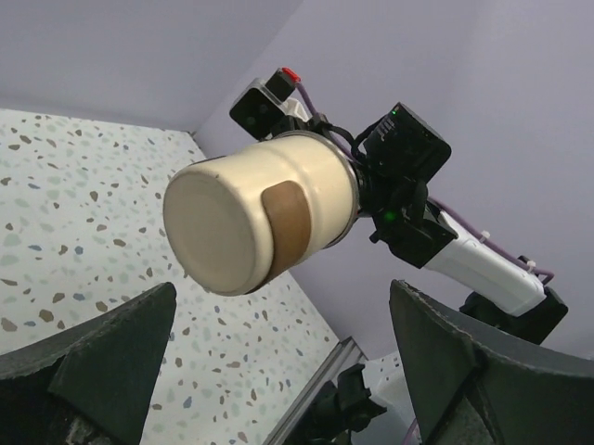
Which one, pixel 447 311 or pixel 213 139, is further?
pixel 213 139

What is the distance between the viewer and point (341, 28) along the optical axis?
33.93 inches

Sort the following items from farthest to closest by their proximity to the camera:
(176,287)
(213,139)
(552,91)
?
(213,139) > (552,91) > (176,287)

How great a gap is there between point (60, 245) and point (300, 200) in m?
0.517

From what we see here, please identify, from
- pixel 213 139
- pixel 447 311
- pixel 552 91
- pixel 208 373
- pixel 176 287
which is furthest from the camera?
pixel 213 139

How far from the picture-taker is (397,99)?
0.827m

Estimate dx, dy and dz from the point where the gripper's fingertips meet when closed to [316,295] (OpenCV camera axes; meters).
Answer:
(0.046, 0.164, 0.831)

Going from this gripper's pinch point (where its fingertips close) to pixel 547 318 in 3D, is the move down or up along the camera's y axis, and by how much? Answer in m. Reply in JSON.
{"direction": "down", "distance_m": 0.094}

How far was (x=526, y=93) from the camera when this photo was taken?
28.13 inches

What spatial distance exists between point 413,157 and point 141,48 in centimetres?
63.7

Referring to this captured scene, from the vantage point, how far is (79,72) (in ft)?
2.193

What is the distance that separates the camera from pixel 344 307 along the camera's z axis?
951 mm

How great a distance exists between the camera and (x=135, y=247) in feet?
2.062

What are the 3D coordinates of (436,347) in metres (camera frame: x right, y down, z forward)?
(0.036, 0.033, 0.096)

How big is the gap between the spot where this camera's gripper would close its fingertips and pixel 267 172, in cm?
4.8

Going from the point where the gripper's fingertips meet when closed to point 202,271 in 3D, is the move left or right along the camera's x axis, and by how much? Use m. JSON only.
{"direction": "left", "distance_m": 0.038}

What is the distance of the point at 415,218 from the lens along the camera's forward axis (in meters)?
0.363

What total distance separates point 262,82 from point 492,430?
306 millimetres

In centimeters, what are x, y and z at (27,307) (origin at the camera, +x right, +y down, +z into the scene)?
(-34.4, 10.2, 44.7)

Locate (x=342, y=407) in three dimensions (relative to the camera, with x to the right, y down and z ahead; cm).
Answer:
(6.6, 30.7, 60.7)

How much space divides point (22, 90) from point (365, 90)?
26.96 inches

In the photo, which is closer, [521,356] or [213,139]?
[521,356]

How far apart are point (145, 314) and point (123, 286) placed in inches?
19.94

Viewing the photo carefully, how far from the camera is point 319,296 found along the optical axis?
977 millimetres

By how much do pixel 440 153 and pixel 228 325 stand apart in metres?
0.504

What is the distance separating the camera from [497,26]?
720 mm

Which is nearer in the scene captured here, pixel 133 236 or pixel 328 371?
pixel 133 236
